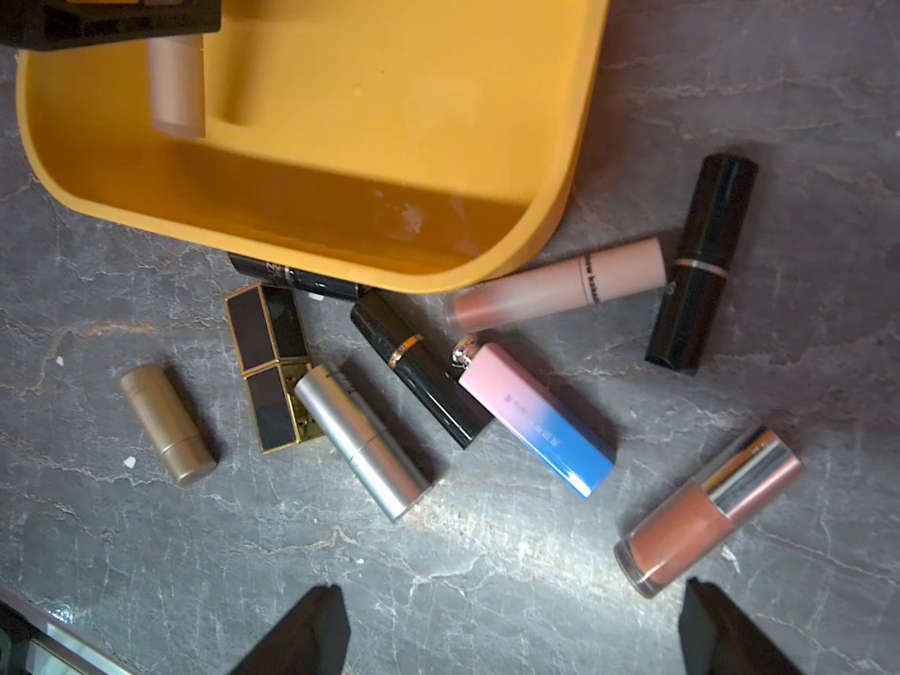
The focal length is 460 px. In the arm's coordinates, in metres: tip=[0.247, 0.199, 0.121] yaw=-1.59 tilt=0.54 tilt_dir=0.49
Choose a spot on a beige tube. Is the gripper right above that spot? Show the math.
Beige tube: pixel (174, 52)
Going straight down, the gripper lands at: (576, 488)
Offset right in the picture ≈ -0.196 m
Offset up in the picture ≈ 0.186 m
Picture right, in the arm's axes = (cos(yaw), sin(yaw)) = (cos(-1.59), sin(-1.59)) = (-0.019, -1.000)
Picture up, in the arm's axes = (-sin(yaw), cos(yaw)) = (1.000, -0.019)
Move = offset right × picture right + offset up × picture up = -0.196 × (-0.019, -1.000) + 0.186 × (1.000, -0.019) = (0.190, 0.192) m
New position = tip + move = (0.247, 0.199) + (0.190, 0.192) = (0.437, 0.391) m
Distance to move = √(0.190² + 0.192²) = 0.270 m
Lined up (within 0.02 m)? 0.270 ≥ 0.02, so no
